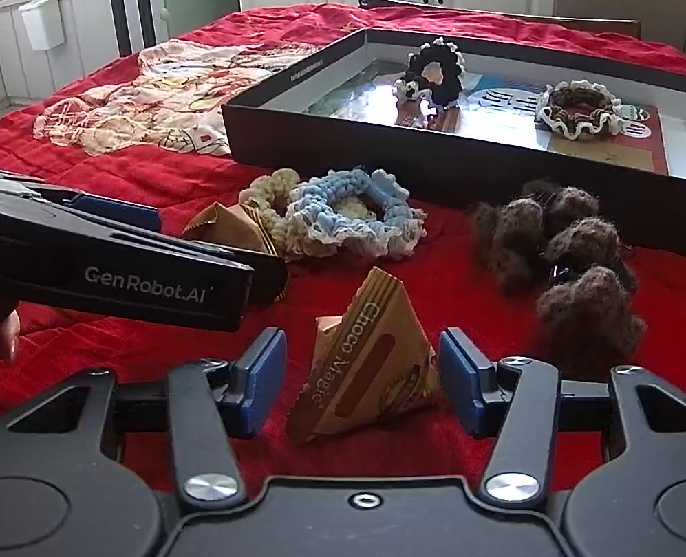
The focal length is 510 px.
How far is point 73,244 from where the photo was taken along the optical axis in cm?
11.7

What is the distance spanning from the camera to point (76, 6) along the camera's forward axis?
219.0 centimetres

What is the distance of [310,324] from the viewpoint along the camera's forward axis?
8.27 inches

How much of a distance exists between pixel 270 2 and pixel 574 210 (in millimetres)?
2142

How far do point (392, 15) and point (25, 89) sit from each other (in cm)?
327.0

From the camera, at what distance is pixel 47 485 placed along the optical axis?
5.4cm

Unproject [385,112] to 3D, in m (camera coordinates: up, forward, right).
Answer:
(0.121, 0.360, 0.031)

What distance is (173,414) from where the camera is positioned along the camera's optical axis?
7.7 centimetres

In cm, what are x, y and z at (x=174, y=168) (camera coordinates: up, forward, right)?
(7.2, 32.5, -11.3)

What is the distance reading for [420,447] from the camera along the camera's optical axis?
15.7cm

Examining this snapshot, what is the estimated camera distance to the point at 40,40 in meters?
2.33

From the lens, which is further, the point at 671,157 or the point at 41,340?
the point at 671,157

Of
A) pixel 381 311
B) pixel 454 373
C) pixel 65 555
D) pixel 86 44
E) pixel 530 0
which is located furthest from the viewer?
pixel 86 44

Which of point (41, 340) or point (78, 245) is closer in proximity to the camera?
point (78, 245)

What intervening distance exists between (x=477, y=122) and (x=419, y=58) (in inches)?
3.24

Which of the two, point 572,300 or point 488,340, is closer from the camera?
point 572,300

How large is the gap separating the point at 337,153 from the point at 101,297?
0.19m

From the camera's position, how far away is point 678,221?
0.694 ft

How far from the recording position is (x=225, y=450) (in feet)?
0.23

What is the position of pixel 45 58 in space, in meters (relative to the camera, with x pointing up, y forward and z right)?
(1.279, 2.550, -1.857)

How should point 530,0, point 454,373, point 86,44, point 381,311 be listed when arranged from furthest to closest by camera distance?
point 86,44 → point 530,0 → point 381,311 → point 454,373

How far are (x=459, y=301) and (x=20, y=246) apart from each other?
16.7 centimetres

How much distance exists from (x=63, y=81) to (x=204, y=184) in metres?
3.00
